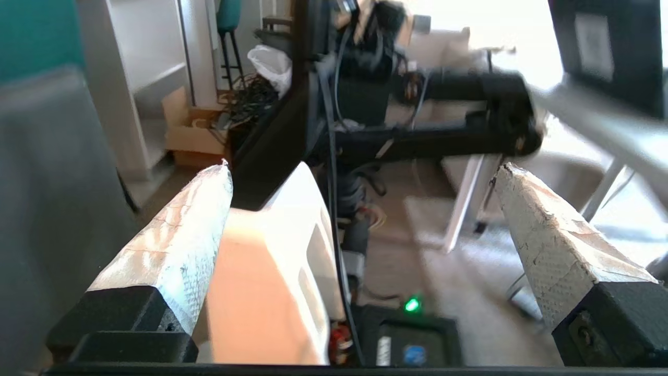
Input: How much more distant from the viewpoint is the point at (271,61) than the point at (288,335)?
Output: 4.7 feet.
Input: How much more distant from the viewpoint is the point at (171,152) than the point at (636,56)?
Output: 4.0 feet.
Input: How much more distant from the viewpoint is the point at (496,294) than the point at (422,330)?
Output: 2.6 feet.
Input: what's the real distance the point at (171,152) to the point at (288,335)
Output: 5.6 feet.
